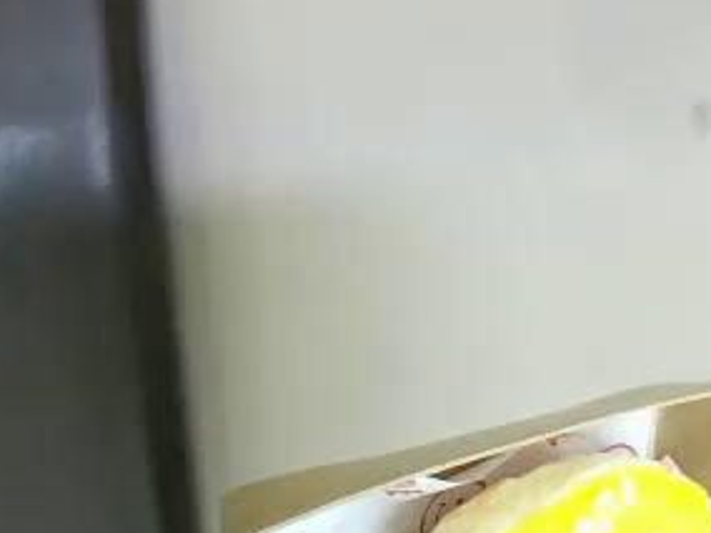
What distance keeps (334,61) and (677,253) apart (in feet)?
0.645

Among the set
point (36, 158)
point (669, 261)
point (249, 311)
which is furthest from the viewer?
point (669, 261)

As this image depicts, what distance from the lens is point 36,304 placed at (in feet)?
1.131

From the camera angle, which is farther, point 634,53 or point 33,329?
point 634,53

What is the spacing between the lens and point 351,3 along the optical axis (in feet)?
1.202

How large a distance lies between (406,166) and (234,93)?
7.9 cm

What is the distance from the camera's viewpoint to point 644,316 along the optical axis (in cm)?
43.7

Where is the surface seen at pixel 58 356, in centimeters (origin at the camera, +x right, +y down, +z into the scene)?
(-11.9, 3.5, 35.1)

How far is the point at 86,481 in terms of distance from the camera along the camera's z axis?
36.4cm

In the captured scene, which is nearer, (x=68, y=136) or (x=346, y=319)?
(x=68, y=136)

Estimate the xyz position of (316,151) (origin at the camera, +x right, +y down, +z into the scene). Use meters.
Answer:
(-0.015, -0.048, 0.373)

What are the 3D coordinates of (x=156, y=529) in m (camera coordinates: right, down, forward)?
(-0.086, 0.114, 0.376)

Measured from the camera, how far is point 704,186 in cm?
43.5

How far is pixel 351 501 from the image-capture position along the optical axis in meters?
0.146

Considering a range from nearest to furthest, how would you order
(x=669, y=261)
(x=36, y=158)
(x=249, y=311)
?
(x=36, y=158) → (x=249, y=311) → (x=669, y=261)

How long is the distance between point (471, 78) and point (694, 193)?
0.438 ft

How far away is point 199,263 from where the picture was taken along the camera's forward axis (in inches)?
14.47

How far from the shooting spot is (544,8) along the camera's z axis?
1.287 feet

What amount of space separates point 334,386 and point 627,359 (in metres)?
0.152

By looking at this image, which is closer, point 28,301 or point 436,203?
point 28,301

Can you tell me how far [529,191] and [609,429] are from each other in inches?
9.16

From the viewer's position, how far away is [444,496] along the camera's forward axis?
0.530 ft

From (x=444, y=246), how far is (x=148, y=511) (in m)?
0.173
